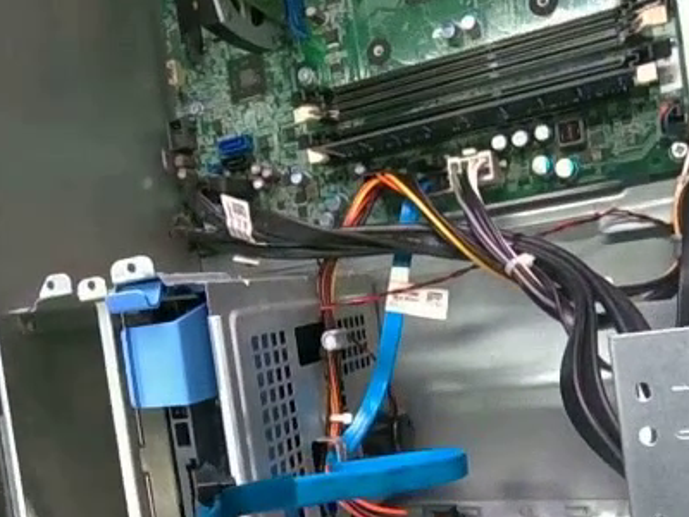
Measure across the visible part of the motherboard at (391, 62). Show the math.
Real span ≈ 24.8 cm
Opposite edges: (167, 62), (681, 62)
Apparent span = 681 - 167 = 514 px
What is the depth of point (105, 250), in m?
0.307
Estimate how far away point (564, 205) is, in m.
0.296
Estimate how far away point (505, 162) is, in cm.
29.7
